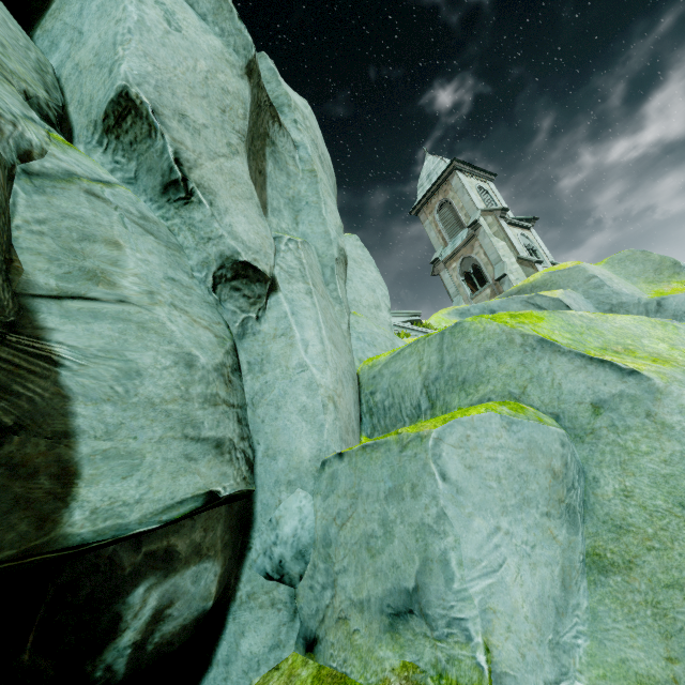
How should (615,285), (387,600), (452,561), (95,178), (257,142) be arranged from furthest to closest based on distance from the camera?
1. (615,285)
2. (257,142)
3. (95,178)
4. (387,600)
5. (452,561)

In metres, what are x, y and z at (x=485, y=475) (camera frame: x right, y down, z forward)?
(0.70, 0.65, 1.67)

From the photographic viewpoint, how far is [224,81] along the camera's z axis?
2668mm

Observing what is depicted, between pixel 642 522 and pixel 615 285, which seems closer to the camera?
pixel 642 522

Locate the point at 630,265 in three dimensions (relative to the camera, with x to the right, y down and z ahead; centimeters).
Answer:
(1274, -338, 1513)

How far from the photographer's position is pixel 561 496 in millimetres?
1743

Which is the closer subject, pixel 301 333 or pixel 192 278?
pixel 192 278

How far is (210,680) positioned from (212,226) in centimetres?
276

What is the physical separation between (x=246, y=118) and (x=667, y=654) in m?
3.99

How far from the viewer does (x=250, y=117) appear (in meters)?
3.33

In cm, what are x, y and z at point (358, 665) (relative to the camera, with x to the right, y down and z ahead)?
(7, 150, 160)

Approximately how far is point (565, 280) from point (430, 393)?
53.1 ft

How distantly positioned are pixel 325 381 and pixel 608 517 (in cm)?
173

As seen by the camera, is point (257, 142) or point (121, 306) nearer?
point (121, 306)

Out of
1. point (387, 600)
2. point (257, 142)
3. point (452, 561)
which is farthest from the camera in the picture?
point (257, 142)

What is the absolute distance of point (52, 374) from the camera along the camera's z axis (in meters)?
1.36

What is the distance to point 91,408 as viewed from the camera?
4.69 feet

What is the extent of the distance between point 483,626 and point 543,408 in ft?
4.23

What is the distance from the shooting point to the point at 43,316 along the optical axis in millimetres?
1374

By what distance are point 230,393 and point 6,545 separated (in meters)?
1.04

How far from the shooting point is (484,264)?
25141 millimetres

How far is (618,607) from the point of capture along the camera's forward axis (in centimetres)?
155

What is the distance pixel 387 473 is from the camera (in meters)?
1.85
